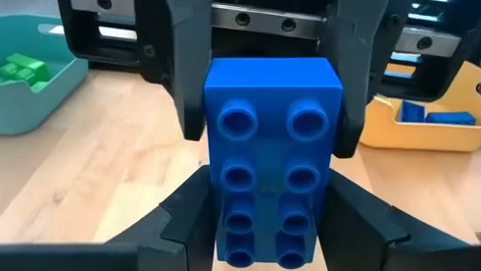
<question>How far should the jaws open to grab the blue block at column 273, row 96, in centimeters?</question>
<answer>3.0 centimeters.</answer>
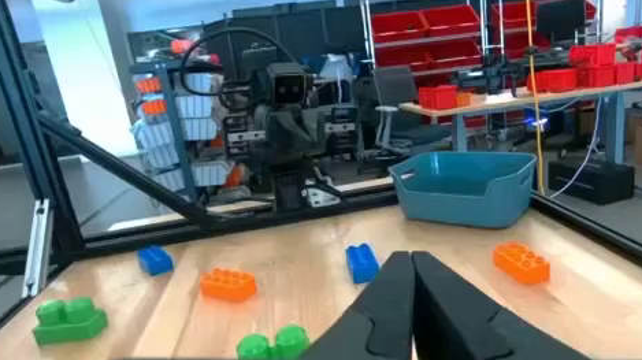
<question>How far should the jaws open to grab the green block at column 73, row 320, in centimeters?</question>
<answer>4.1 centimeters.</answer>
